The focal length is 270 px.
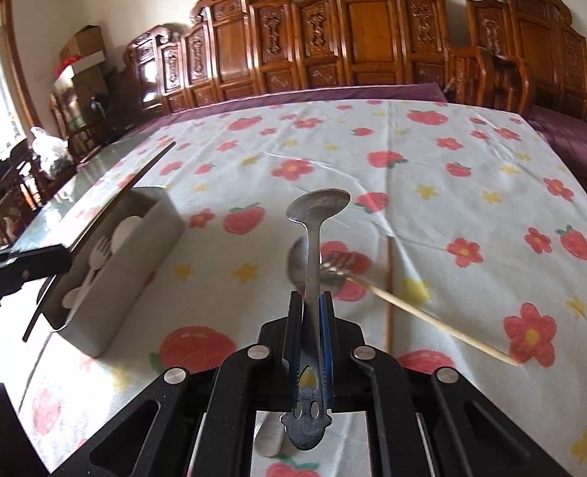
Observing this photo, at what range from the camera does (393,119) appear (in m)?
0.425

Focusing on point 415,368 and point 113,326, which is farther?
point 113,326

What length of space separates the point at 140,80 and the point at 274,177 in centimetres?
179.9

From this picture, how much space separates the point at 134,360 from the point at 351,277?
0.677 feet

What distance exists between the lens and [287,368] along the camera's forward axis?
0.077 meters

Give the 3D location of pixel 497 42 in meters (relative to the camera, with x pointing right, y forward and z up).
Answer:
(0.864, 0.652, 0.851)

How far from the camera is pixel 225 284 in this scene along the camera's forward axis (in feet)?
0.770

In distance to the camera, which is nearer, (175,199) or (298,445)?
(298,445)

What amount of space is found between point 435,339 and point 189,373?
0.160 m

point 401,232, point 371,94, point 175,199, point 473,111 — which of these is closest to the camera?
point 401,232

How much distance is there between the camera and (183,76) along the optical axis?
1.289m

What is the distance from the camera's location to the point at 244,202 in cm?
32.2

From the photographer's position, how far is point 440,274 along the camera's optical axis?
0.635ft

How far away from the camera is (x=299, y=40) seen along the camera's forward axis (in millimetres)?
998

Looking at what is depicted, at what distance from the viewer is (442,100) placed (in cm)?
74.5

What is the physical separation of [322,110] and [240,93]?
942 mm

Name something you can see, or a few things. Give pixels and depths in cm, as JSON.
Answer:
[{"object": "fork", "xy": [343, 265], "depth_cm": 21.3}, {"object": "metal spoon", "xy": [317, 211], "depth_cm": 16.8}, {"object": "pale chopstick", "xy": [436, 321], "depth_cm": 16.7}, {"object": "tablecloth", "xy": [463, 184], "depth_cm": 26.5}]

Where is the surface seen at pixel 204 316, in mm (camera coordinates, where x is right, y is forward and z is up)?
(-77, 214, -67)
